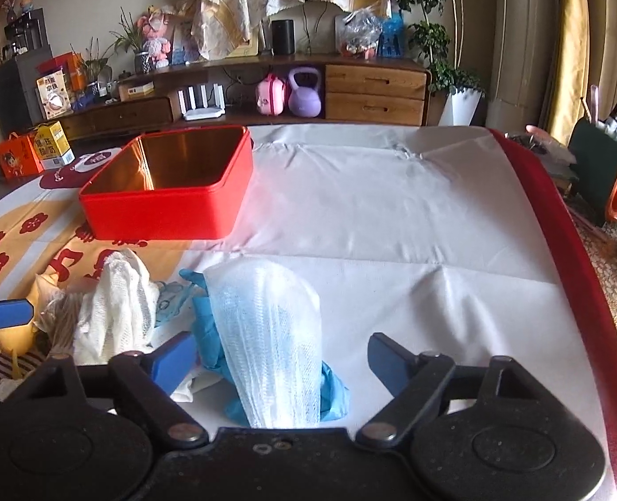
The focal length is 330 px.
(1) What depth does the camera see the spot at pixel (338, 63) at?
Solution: 1.369 meters.
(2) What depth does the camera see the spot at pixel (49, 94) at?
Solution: 1.477 meters.
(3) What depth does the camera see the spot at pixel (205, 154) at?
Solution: 0.442 meters.
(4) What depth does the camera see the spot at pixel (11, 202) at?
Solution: 0.428 meters.
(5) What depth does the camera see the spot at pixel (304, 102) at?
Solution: 1.516 meters.
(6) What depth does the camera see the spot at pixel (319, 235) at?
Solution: 0.334 meters.
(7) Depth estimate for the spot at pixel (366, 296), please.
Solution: 0.266 meters.
